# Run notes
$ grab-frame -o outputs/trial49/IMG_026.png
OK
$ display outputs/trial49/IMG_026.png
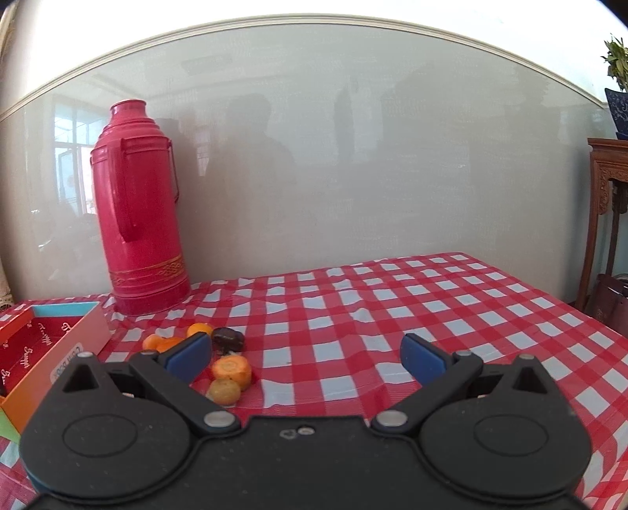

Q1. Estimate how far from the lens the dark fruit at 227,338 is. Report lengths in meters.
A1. 0.307 metres

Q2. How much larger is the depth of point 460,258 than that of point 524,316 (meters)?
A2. 0.251 metres

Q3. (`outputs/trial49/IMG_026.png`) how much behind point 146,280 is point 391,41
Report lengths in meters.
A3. 0.064 metres

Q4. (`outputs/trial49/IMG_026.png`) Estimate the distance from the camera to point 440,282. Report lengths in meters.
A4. 0.458 metres

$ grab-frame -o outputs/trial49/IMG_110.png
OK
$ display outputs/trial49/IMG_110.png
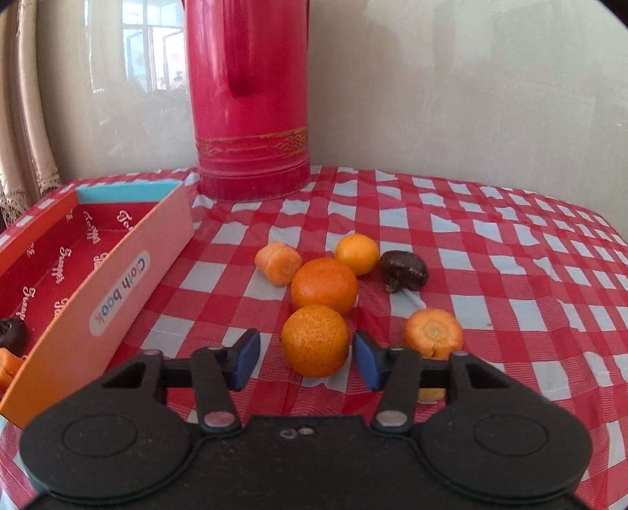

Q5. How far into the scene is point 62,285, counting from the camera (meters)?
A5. 0.209 metres

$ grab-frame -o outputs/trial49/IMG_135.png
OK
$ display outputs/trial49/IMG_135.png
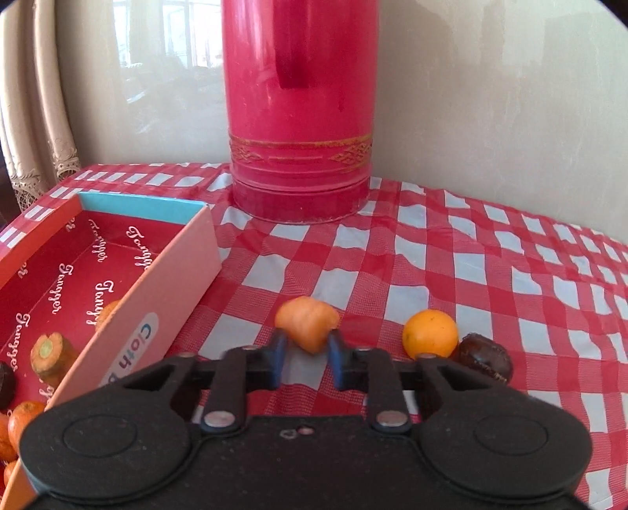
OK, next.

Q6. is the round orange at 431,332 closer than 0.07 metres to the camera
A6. no

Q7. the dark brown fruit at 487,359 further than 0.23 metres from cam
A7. no

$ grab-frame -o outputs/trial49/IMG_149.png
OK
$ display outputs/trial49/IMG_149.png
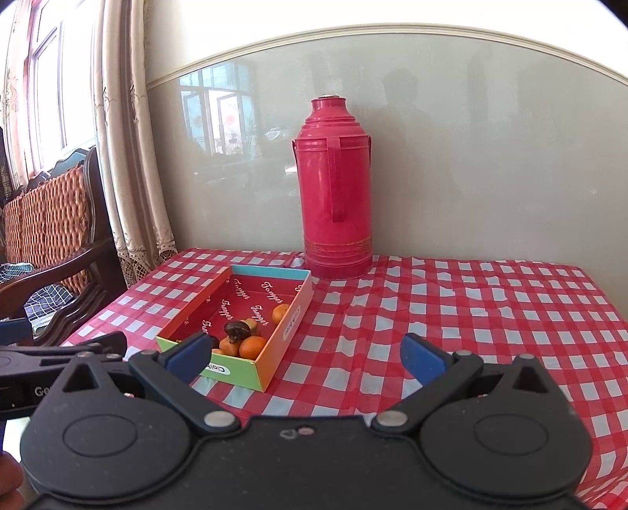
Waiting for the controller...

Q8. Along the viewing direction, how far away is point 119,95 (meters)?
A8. 0.598 metres

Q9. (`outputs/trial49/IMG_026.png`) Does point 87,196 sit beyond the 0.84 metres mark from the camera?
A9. no

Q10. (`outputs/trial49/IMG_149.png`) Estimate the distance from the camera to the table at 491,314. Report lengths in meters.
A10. 0.427 metres

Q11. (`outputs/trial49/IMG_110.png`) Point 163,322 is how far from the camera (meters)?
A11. 0.186 metres

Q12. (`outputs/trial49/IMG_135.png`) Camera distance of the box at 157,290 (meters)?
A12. 0.143 metres

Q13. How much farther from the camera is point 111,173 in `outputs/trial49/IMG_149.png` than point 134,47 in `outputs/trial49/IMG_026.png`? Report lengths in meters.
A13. 0.257 metres

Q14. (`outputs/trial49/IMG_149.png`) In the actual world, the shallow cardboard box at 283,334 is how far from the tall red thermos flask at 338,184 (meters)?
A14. 0.275 metres

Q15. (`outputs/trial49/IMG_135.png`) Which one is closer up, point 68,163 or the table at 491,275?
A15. the table at 491,275

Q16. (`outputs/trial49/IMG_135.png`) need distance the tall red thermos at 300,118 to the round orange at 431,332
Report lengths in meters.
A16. 0.179 metres

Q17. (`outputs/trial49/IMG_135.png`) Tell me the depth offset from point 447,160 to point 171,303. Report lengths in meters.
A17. -0.165 metres

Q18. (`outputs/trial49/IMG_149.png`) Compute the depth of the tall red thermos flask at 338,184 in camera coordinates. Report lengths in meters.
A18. 0.503 metres

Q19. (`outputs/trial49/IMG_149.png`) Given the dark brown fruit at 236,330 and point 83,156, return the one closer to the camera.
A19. the dark brown fruit at 236,330

